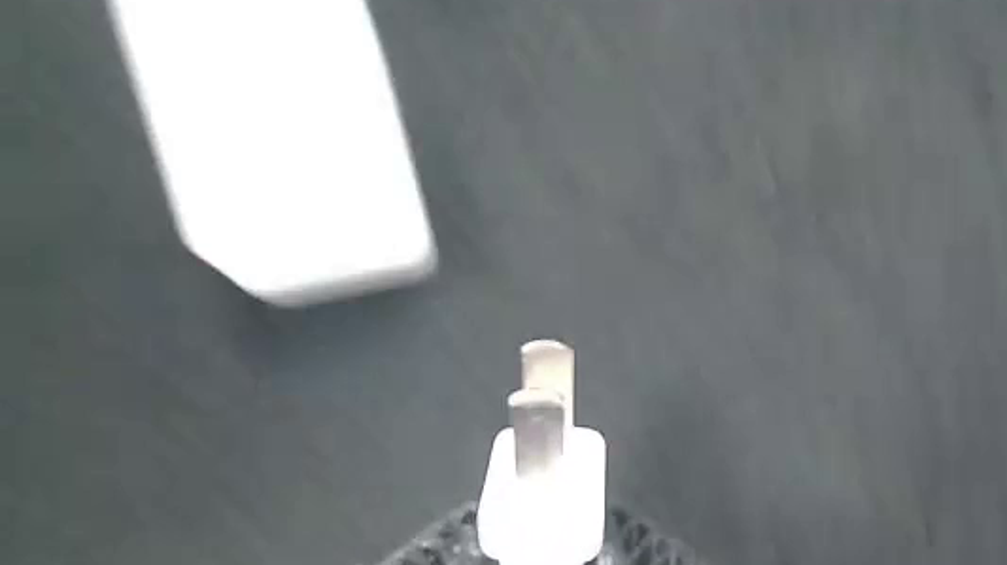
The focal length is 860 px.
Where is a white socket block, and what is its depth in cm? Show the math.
Pixel: (267, 125)
Endpoints: (155, 156), (391, 89)
Span in pixels = √((391 - 155)² + (156 - 89)²) = 245 px
Physical span ≈ 3.9 cm
Distance = focal length · physical span / span in pixels = 860 · 3.9 / 245 = 13.7 cm
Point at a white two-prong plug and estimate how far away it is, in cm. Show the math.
Pixel: (543, 511)
Endpoints: (479, 510), (602, 538)
Span in pixels = √((602 - 479)² + (538 - 510)²) = 126 px
Physical span ≈ 1.8 cm
Distance = focal length · physical span / span in pixels = 860 · 1.8 / 126 = 12.3 cm
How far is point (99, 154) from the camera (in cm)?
13.5
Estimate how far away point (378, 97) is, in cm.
13.9
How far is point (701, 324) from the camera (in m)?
0.154
